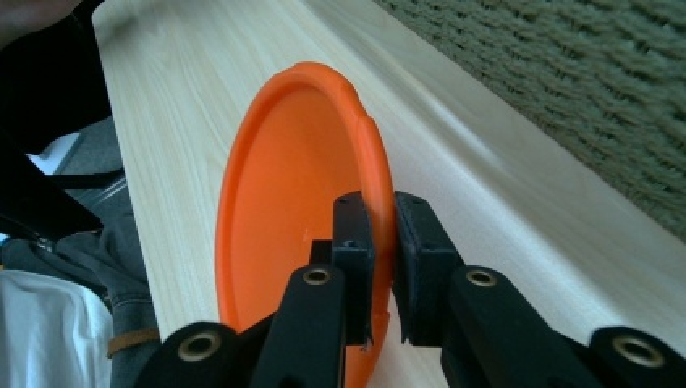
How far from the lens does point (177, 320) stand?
0.209m

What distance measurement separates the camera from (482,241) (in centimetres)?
17.5

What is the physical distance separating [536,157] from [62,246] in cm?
45.8

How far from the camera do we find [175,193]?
0.259 metres

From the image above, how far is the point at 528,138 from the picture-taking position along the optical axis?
19.1cm

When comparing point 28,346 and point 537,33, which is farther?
point 28,346

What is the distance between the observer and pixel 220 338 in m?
0.057

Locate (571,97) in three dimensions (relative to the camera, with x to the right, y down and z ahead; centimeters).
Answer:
(10.5, -4.4, 15.9)

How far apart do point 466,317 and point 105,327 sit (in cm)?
35.1

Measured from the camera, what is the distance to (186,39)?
13.97 inches

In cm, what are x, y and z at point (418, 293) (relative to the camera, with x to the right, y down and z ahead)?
(1.6, 2.1, 7.4)

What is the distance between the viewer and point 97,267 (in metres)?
0.333

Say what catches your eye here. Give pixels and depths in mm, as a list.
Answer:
- plate (293, 180): 185 mm

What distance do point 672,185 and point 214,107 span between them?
28.8 centimetres

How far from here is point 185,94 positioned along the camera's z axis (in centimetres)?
31.2

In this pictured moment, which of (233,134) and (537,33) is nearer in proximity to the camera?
(537,33)

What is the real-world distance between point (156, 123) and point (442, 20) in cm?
24.6
